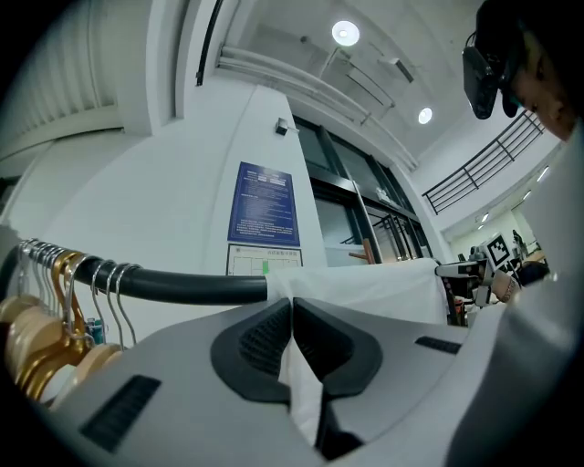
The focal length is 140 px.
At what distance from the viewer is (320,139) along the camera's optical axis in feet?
7.96

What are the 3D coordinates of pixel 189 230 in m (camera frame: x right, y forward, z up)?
(-0.364, 0.436, 0.003)

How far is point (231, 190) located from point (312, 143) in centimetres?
237.8

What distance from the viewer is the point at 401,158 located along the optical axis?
3.50m

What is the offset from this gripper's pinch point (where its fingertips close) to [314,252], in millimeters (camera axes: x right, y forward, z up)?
(103, 512, -43)

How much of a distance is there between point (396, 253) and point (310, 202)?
177.7 cm

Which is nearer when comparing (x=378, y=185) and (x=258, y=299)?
(x=258, y=299)

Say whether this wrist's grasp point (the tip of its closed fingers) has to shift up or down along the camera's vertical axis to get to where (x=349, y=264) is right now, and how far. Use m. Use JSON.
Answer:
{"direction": "down", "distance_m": 0.249}

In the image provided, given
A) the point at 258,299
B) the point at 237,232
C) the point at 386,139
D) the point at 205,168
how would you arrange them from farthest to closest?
1. the point at 386,139
2. the point at 205,168
3. the point at 237,232
4. the point at 258,299

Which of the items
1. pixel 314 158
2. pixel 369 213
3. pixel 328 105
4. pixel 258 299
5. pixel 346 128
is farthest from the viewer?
pixel 346 128

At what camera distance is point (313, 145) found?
7.553 ft

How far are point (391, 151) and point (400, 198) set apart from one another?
1.53 meters

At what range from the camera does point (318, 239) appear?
0.67 metres

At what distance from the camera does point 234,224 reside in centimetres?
51.6

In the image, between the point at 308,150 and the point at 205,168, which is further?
the point at 308,150

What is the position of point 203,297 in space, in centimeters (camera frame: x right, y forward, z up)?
(-6.6, 9.0, -5.1)

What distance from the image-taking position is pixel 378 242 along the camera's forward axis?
1.59 meters

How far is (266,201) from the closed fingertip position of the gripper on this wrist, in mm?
566

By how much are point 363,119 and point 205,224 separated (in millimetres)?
4008

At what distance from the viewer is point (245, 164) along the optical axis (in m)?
0.68

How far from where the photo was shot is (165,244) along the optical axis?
0.38 meters

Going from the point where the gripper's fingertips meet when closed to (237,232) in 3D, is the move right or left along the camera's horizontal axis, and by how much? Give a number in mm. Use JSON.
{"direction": "left", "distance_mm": 208}

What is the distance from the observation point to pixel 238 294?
0.326 ft

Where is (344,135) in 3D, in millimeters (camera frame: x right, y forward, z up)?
(1276, 2748, 2254)

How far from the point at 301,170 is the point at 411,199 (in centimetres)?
389.1

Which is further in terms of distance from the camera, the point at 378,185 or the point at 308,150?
the point at 378,185

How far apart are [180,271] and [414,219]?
3.86 meters
